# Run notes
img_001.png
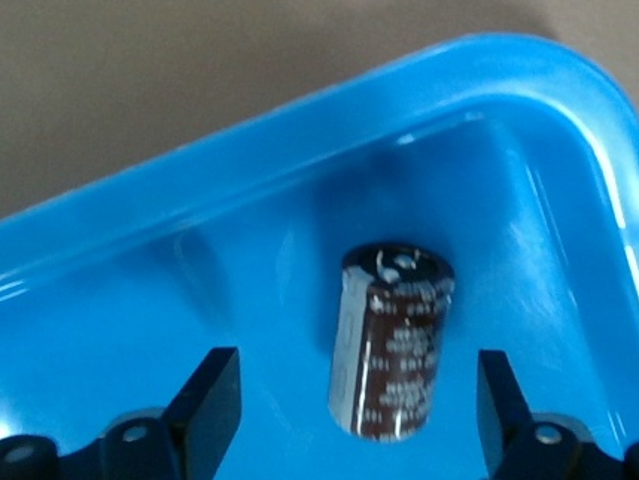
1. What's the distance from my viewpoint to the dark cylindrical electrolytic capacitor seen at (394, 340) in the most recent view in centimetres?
That's 14.4 cm.
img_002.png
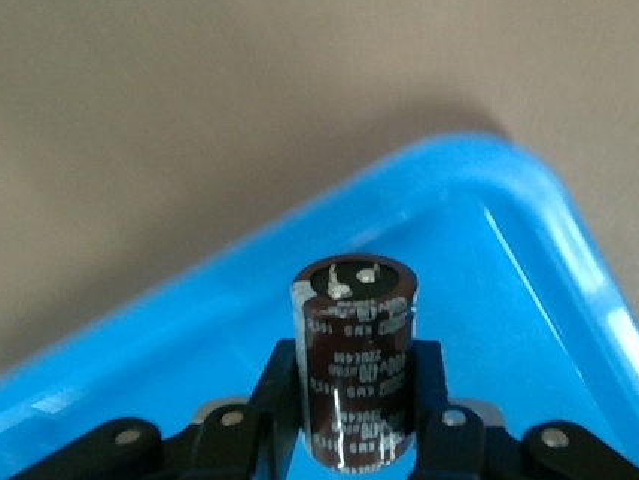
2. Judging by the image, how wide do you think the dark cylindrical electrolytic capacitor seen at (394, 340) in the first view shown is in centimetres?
About 2.7 cm, judging by the image.
